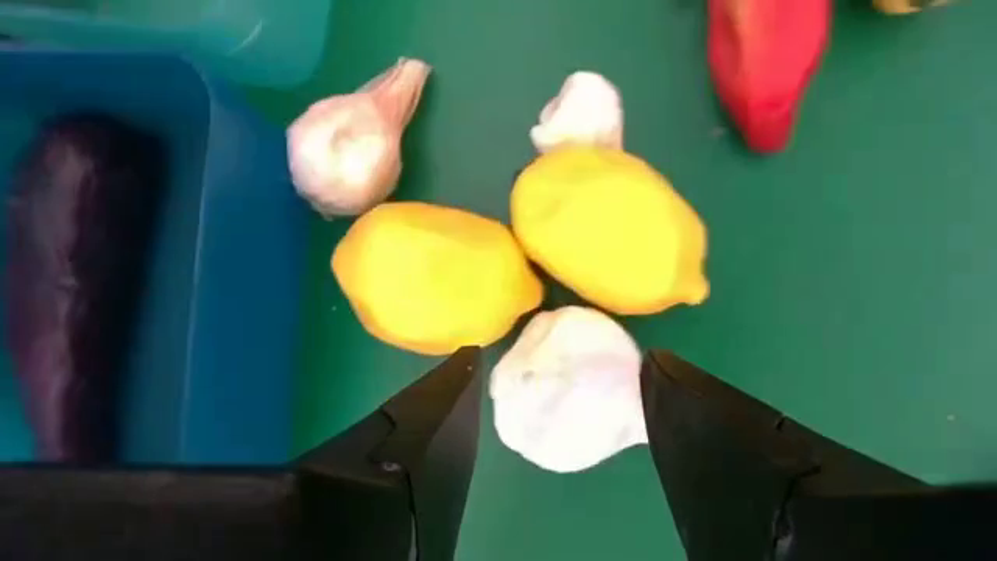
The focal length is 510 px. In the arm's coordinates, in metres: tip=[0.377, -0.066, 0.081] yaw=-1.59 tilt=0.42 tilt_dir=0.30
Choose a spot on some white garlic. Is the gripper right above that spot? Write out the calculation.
White garlic: pixel (567, 387)
Going straight down, the gripper lands at: (557, 355)
Offset right in the image ≈ 0.002 m
Offset up in the image ≈ -0.009 m
Image right, in the arm's axes = (cos(yaw), sin(yaw)) = (cos(-1.59), sin(-1.59)) = (-0.019, -1.000)
Image up, in the arm's axes = (-sin(yaw), cos(yaw)) = (1.000, -0.019)
Move = offset right * image right + offset up * image up = 0.002 * (-0.019, -1.000) + (-0.009) * (1.000, -0.019) = (-0.009, -0.002) m
Goal = tip + move = (0.377, -0.066) + (-0.009, -0.002) = (0.368, -0.068) m
Distance to move = sqrt((-0.009)^2 + (-0.002)^2) = 0.009 m
Lined up (within 0.02 m)? 0.009 < 0.02, so yes
